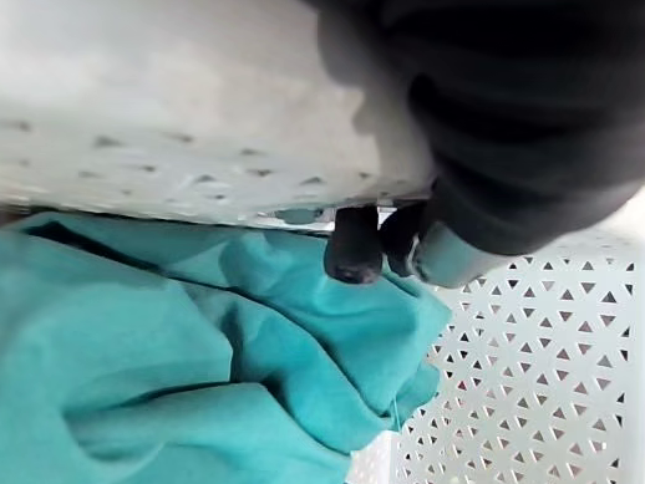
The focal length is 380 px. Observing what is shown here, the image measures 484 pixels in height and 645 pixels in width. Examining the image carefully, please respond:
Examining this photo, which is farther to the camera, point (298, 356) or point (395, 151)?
point (298, 356)

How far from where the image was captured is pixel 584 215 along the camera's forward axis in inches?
2.41

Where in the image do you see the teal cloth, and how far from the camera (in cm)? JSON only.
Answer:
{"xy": [107, 382], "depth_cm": 11.3}

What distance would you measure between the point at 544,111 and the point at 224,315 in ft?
0.399

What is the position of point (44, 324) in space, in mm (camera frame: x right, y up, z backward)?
(-75, -22, -103)

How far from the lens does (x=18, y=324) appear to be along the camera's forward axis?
0.100 m

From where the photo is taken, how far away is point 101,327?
0.111m

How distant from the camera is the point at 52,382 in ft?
0.342

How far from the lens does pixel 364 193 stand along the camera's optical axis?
87 mm

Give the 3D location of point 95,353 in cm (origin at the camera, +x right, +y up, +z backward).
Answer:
(-6.6, -3.2, -11.1)

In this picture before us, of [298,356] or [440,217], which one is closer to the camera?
[440,217]

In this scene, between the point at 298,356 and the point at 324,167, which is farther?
the point at 298,356

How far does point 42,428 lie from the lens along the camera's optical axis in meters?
0.102

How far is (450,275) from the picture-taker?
3.62 inches

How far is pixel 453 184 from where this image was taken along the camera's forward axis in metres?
0.064

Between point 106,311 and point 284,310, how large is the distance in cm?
6.4

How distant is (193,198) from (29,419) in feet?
0.238
